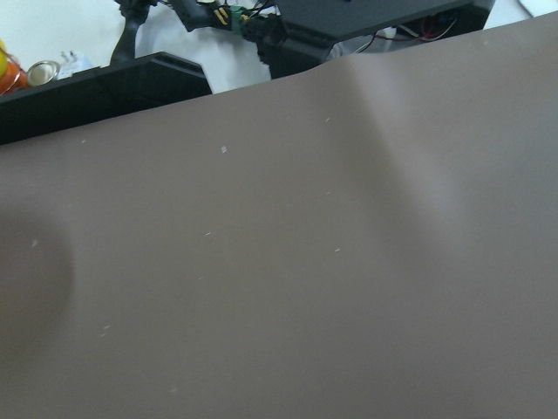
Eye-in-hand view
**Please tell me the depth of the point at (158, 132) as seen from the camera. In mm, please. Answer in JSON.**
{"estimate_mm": 445}

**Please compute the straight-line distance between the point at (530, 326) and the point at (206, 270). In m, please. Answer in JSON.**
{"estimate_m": 0.281}

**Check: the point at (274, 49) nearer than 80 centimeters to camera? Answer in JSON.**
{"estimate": true}

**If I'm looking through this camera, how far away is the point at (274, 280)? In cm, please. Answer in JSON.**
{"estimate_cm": 36.9}

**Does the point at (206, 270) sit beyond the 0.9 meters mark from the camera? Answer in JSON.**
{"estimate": false}

